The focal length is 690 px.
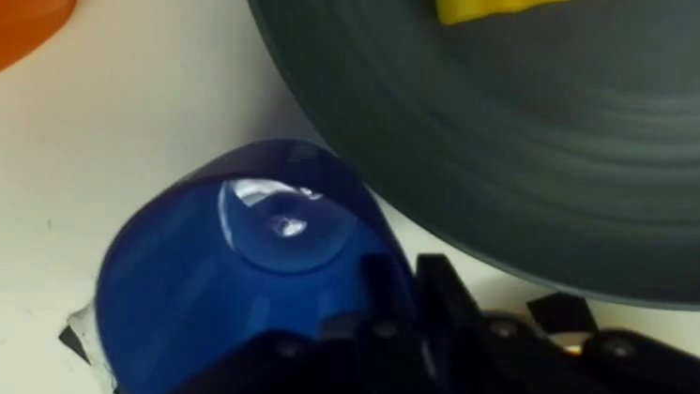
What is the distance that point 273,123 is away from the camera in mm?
238

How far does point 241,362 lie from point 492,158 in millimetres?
131

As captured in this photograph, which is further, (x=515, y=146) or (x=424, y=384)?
(x=515, y=146)

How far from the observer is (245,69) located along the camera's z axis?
233 millimetres

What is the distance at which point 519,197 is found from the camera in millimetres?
221

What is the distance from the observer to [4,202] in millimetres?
257

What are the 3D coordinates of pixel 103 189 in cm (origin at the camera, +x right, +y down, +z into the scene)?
(-9.3, -0.3, 25.1)

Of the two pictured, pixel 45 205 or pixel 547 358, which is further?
pixel 45 205

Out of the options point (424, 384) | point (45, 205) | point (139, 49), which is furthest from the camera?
point (45, 205)

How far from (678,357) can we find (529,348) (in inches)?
0.96

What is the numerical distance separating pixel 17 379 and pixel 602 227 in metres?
0.238

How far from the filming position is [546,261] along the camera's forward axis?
0.696 ft

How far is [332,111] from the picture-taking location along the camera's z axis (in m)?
0.207

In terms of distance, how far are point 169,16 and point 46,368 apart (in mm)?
157

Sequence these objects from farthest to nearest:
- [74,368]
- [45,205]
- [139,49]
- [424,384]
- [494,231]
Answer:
1. [74,368]
2. [45,205]
3. [139,49]
4. [494,231]
5. [424,384]

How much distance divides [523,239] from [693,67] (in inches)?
2.75

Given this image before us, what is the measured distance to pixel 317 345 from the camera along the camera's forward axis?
0.416 ft

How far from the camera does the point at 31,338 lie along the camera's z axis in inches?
10.80

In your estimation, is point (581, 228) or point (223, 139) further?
point (223, 139)

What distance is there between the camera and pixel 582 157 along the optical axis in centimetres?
22.3

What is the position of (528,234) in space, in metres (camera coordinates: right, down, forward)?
(0.054, 0.011, 0.216)

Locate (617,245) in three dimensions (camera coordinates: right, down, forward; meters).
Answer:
(0.079, 0.015, 0.216)

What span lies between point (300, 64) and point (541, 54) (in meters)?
0.074
